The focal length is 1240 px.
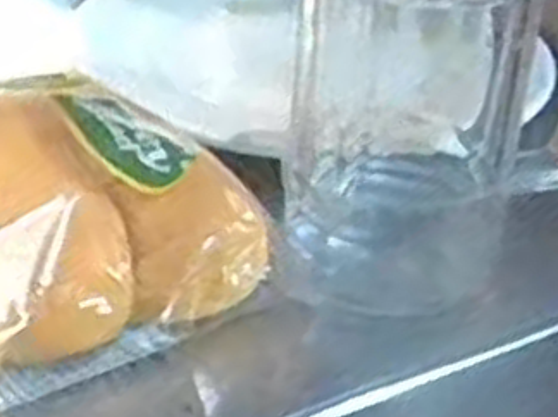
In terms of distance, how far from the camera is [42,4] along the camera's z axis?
610 mm

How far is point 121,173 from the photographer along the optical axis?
0.362m

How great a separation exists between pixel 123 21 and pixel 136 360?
0.255 meters

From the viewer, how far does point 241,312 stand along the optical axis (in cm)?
36.8

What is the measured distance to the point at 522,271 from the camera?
460 mm

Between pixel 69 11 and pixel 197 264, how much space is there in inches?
10.45

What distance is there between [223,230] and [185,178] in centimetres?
1.9

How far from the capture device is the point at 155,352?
365 millimetres

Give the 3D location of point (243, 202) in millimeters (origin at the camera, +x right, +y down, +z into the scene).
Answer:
(-11, -2, 378)

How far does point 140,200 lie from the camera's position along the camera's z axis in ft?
1.188

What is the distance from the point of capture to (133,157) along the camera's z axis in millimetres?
367

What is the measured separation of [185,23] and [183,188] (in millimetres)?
212

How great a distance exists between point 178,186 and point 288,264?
46 millimetres

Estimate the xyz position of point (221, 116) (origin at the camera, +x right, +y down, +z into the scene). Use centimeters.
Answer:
(-2.7, -4.3, 57.4)

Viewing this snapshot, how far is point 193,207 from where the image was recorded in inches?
14.47

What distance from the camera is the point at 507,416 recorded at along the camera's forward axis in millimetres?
699

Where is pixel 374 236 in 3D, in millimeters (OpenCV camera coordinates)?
(29, 9, 381)

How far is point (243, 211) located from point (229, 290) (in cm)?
2.5
